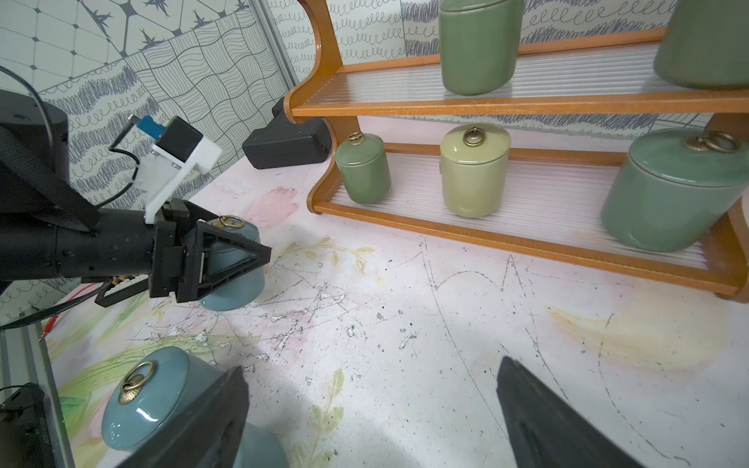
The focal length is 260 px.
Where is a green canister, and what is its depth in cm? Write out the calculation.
Location: (480, 25)
Endpoints: (440, 47), (518, 47)
Size in the image = 518 - 440 = 78 px
True size ≈ 7.2 cm
Distance from the camera = focal length * true size / size in the image = 260 * 7.2 / 78 = 24.0 cm
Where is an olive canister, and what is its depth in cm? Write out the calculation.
Location: (474, 147)
Endpoints: (440, 169), (506, 171)
Size in the image = sqrt((506 - 440)^2 + (171 - 169)^2) = 66 px
True size ≈ 7.6 cm
Distance from the camera = focal length * true size / size in the image = 260 * 7.6 / 66 = 29.9 cm
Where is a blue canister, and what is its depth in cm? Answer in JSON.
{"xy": [173, 376], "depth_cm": 23.4}
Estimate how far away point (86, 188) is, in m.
0.502
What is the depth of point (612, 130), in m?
0.429
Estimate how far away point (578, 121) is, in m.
0.448
